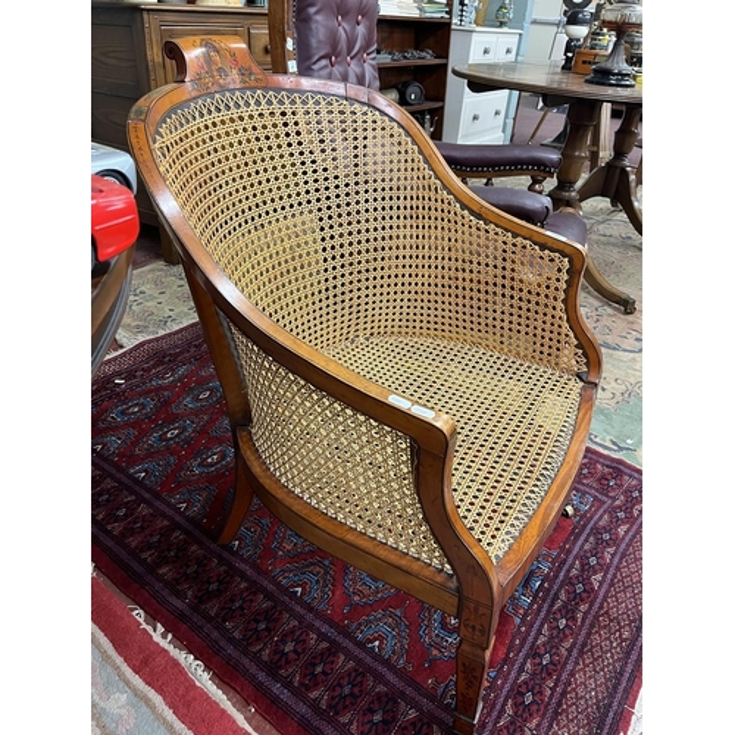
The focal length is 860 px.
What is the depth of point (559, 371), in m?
2.04
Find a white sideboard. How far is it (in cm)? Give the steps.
Location: (478, 105)
Edge pixels: (471, 141), (485, 28)
Apparent size = sqrt((485 - 471)**2 + (141 - 28)**2) = 114 px
Real size ~ 66.0 cm
Depth = focal length * real size / apparent size = 860 * 66.0 / 114 = 497.9 cm
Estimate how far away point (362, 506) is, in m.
1.75
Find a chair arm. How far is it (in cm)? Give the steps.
Location: (499, 159)
Edge pixels: (443, 156), (560, 162)
Apparent size = sqrt((560 - 443)**2 + (162 - 156)**2) = 117 px
Real size ~ 37.1 cm
Depth = focal length * real size / apparent size = 860 * 37.1 / 117 = 272.7 cm
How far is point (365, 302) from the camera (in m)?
2.12
